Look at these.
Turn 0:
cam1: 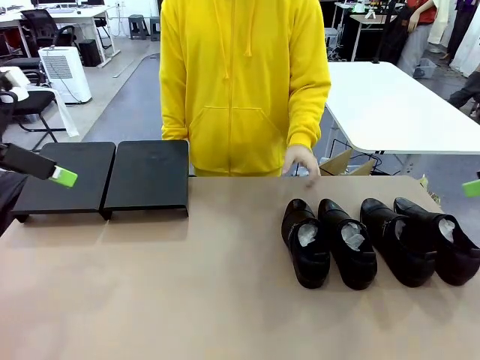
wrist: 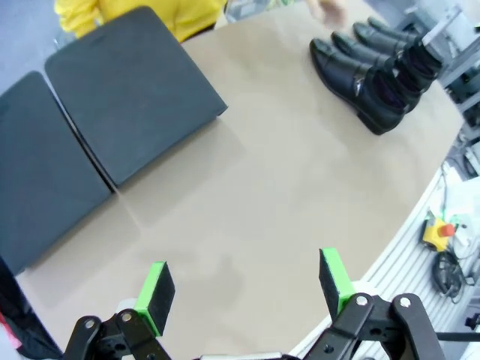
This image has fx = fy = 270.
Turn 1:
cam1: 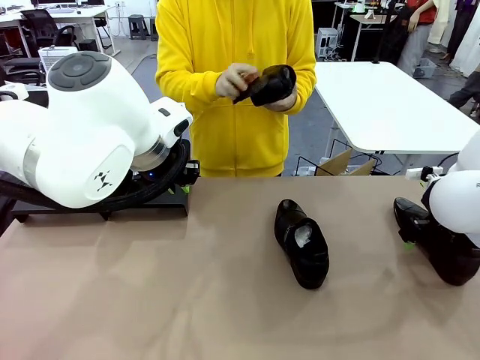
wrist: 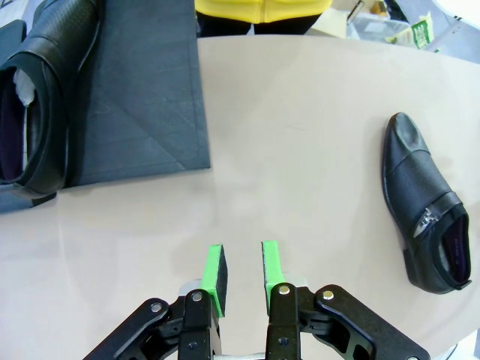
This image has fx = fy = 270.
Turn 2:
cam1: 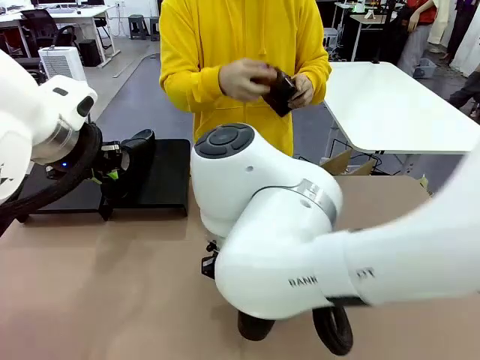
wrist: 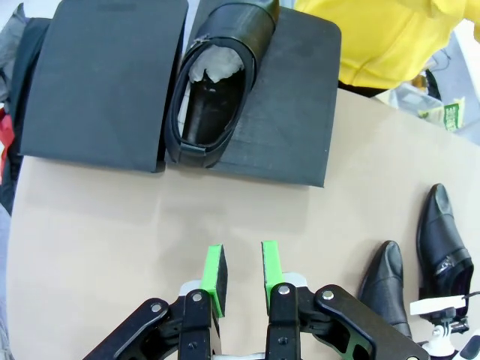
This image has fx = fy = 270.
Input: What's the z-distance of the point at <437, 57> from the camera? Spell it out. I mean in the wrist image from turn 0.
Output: four hundred fifty-seven millimetres
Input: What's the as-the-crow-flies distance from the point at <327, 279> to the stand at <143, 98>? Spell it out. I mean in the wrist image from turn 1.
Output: three hundred seventeen millimetres
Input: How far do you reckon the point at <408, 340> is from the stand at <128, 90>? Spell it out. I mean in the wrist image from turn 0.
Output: four hundred twenty-nine millimetres
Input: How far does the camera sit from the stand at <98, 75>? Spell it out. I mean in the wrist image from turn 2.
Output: three hundred three millimetres
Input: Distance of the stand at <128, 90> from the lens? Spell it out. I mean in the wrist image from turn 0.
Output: three hundred seventy-four millimetres
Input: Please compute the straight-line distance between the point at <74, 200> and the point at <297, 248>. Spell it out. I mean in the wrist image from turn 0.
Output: three hundred sixty-two millimetres
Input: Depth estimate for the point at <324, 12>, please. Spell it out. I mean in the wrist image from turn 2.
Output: four hundred twenty-three millimetres
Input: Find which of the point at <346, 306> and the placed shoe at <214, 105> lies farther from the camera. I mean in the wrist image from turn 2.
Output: the placed shoe at <214, 105>
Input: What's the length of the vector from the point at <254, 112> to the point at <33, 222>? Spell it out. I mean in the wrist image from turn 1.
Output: three hundred fifty-three millimetres
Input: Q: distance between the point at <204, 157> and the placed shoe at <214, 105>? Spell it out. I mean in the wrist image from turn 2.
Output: eighty-two millimetres
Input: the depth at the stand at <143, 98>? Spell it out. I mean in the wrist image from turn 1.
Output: two hundred sixty-three millimetres
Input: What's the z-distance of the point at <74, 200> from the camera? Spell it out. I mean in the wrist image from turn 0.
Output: three hundred thirty-four millimetres
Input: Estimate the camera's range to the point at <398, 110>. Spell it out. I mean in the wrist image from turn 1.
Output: three hundred eighty-three millimetres
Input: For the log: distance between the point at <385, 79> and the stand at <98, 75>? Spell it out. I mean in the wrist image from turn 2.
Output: five hundred ninety-three millimetres
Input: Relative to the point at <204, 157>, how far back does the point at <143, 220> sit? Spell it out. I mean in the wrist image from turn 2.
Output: one hundred fifteen millimetres
